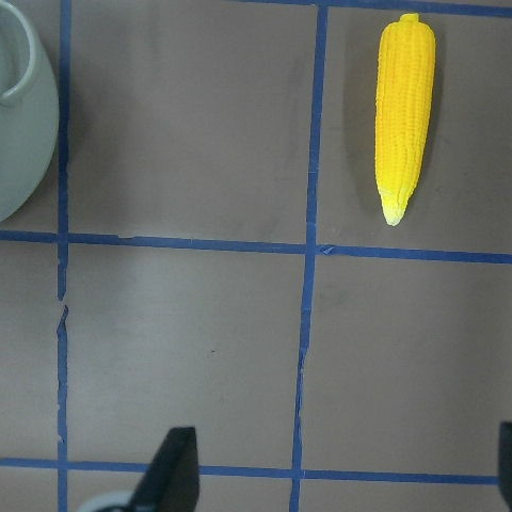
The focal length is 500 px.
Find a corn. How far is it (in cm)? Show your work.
Position in the image: (406, 43)
Edges: (375, 118), (427, 121)
Apparent size = sqrt((427 - 375)**2 + (121 - 118)**2) = 52 px
Physical size ~ 4.7 cm
Depth = focal length * physical size / apparent size = 500 * 4.7 / 52 = 45.2 cm
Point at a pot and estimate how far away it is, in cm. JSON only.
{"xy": [11, 90], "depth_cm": 35.3}
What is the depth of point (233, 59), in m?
0.473
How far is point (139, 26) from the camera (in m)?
0.468
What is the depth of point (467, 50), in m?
0.477
